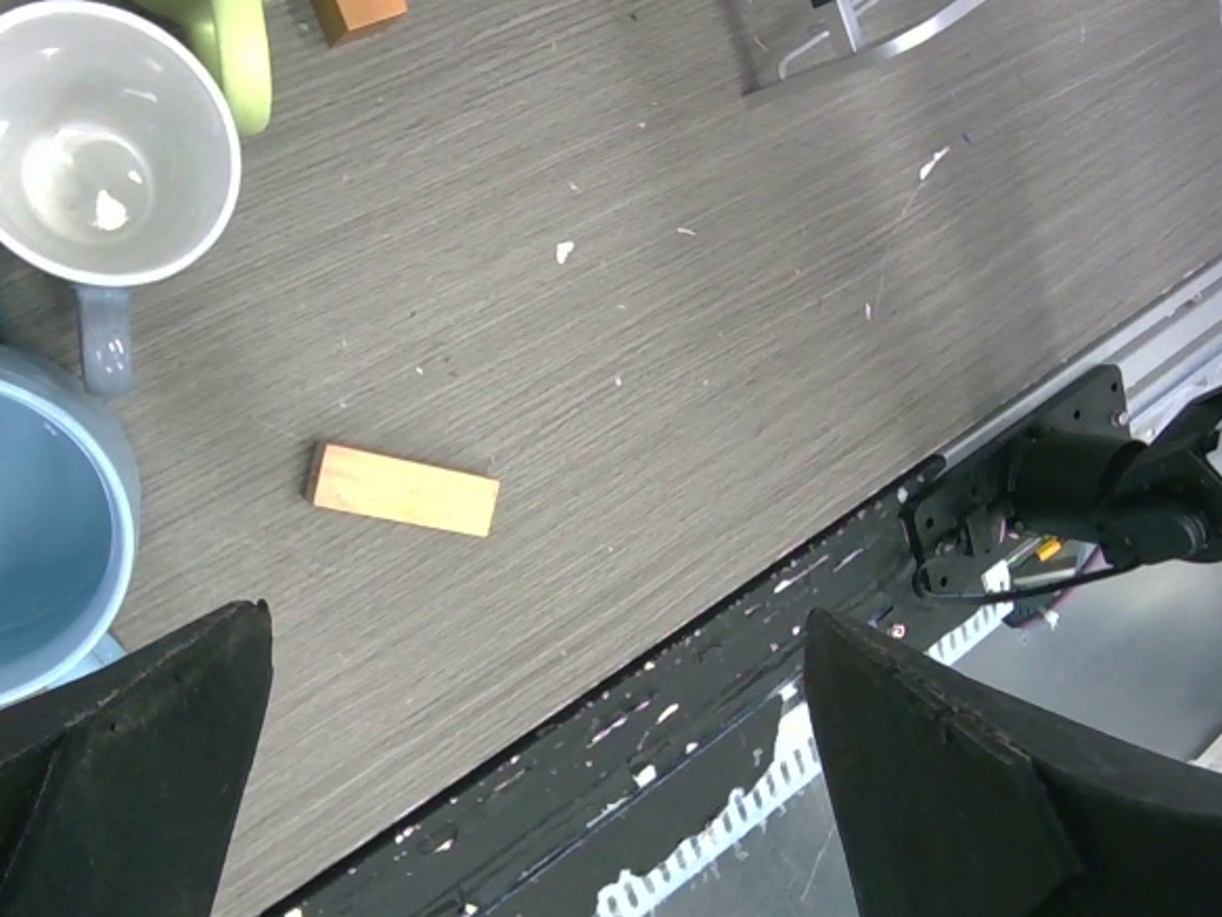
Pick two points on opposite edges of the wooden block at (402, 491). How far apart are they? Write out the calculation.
Real span ≈ 7.4 cm
Edge pixels: (314, 472), (492, 511)
Apparent span = √((492 − 314)² + (511 − 472)²) = 182 px
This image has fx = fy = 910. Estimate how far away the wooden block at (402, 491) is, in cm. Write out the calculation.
Depth = focal length × real span ÷ apparent span = 910 × 7.4 ÷ 182 = 37.0 cm
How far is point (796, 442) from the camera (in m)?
0.47
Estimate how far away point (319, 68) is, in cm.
33.1
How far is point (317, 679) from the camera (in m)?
0.37
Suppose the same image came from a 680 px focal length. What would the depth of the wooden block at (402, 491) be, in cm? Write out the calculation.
Depth = focal length × real span ÷ apparent span = 680 × 7.4 ÷ 182 = 27.6 cm
